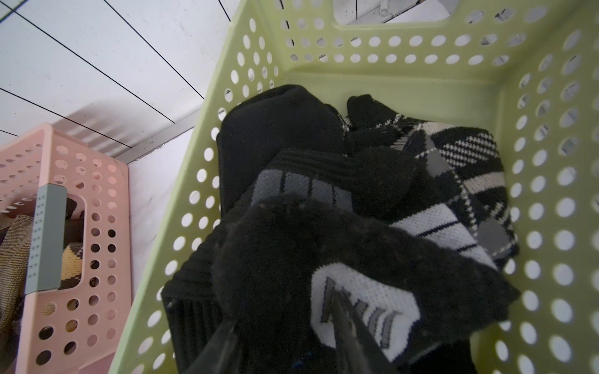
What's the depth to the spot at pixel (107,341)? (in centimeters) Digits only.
19.0
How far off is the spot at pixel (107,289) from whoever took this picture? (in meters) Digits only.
0.201
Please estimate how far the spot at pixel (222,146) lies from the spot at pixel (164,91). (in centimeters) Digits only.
15.8
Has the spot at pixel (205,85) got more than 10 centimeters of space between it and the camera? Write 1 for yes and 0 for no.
1
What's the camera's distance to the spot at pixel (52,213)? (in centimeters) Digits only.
17.3
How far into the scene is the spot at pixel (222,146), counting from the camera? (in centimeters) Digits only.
14.1
